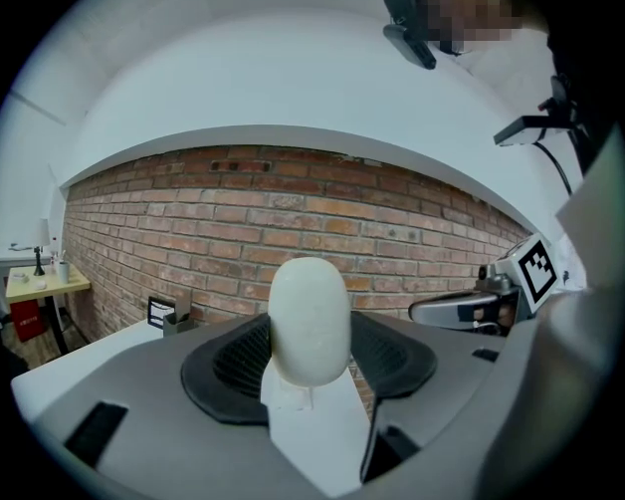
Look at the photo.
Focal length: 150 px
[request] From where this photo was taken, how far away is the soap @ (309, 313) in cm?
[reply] 9.1 centimeters
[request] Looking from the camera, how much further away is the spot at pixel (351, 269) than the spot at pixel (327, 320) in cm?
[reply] 37.2 centimeters
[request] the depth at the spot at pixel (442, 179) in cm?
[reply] 42.8 centimeters
